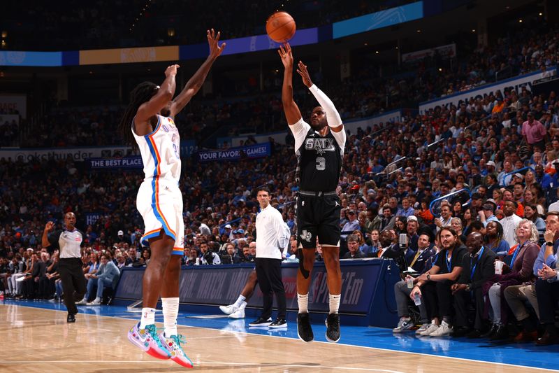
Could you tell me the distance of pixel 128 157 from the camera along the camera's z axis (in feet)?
113

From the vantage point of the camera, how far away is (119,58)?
38562 mm

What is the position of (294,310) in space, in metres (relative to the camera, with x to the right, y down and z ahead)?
(0.27, 2.22, 11.66)

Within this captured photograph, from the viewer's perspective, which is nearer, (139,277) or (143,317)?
(143,317)

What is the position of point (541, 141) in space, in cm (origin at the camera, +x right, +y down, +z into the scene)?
(619, -107, 1535)

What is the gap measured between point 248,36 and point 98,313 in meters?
25.6

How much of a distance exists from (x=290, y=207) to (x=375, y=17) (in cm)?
1512

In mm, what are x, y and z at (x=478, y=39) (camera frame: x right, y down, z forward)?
(9675, -7142, 31609)

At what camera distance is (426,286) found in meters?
9.07

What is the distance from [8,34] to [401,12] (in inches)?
1021

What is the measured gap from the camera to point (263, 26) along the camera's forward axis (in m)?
37.6

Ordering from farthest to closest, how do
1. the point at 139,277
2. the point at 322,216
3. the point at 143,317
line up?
the point at 139,277, the point at 322,216, the point at 143,317

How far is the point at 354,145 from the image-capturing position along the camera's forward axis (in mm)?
25453

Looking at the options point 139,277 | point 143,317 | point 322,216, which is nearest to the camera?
point 143,317

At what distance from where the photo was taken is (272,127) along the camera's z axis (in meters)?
34.3

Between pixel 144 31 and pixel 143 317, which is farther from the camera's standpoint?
pixel 144 31

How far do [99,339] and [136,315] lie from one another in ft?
17.1

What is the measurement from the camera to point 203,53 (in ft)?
123

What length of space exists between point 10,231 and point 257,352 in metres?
27.3

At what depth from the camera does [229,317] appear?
1238cm

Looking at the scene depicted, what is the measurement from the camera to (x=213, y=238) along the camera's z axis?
60.9ft

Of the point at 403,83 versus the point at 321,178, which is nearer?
the point at 321,178

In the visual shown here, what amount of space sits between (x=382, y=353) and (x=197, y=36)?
1365 inches
